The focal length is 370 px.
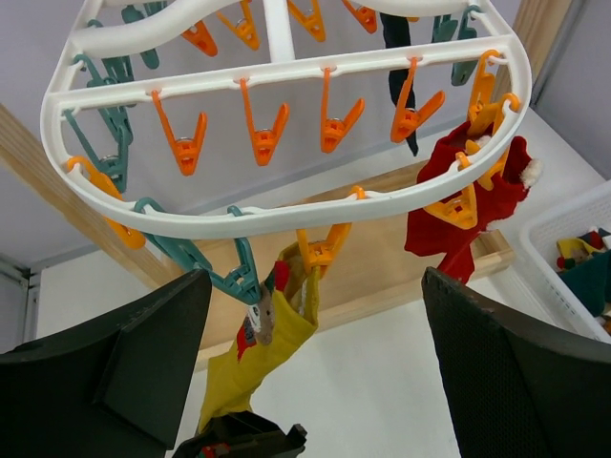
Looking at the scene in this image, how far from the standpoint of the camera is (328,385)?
0.569 meters

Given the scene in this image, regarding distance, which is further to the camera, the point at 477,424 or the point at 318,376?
the point at 318,376

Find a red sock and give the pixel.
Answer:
(435, 237)

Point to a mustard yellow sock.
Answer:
(257, 347)

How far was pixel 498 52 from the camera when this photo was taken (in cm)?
24.3

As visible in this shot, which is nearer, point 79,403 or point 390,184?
point 79,403

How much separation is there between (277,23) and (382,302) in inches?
17.42

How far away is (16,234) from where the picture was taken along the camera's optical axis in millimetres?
709

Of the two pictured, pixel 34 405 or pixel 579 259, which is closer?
pixel 34 405

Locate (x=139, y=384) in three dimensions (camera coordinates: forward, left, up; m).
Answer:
(0.093, 0.043, -0.039)

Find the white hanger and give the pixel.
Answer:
[285,215]

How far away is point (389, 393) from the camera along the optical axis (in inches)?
21.75

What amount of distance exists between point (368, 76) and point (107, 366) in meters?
0.690

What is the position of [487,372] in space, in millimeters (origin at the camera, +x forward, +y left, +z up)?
(91, -43, -35)

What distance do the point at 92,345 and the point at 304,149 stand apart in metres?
0.724

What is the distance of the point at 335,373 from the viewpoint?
578 millimetres

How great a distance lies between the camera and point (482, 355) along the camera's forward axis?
93mm

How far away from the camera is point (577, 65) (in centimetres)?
72.2

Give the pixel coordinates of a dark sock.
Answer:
(396, 89)

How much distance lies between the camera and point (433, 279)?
134mm

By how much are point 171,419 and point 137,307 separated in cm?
3.7
